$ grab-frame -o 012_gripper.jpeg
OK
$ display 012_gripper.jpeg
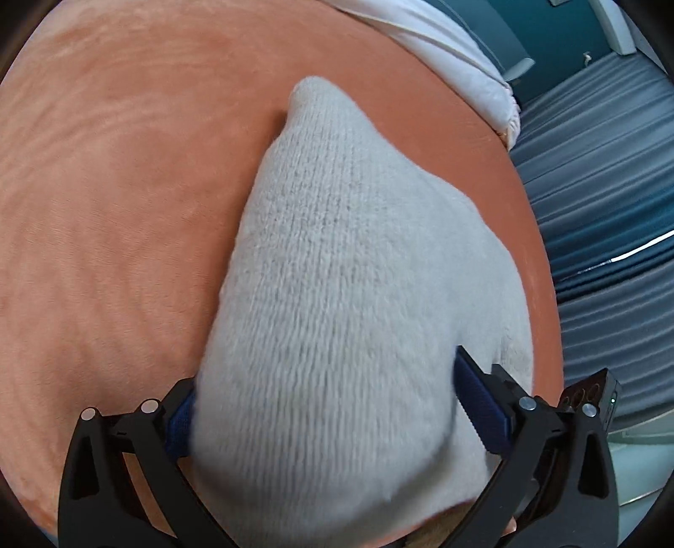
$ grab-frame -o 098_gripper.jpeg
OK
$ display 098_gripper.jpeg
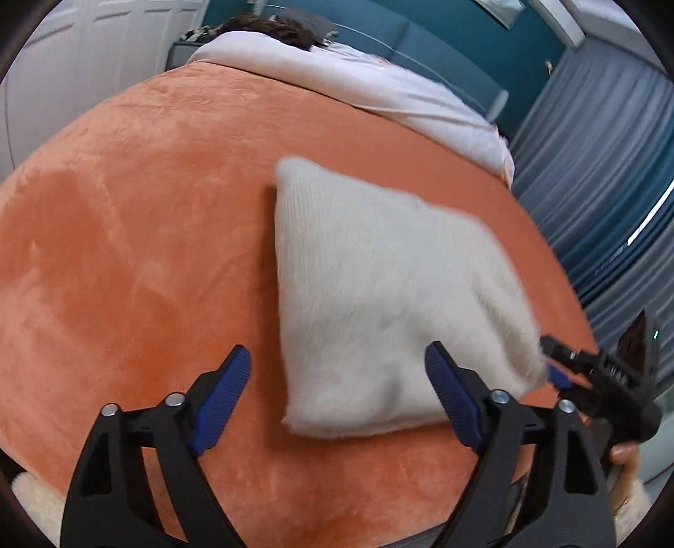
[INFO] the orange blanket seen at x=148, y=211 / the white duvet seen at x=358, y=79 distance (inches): 34.1
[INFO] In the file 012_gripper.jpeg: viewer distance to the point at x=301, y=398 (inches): 2.8
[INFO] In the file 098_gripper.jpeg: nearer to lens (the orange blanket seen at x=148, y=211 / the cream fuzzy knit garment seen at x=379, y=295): cream fuzzy knit garment
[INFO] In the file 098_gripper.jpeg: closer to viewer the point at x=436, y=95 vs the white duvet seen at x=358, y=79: white duvet seen at x=358, y=79
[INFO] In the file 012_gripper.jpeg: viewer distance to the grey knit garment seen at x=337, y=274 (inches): 3.7
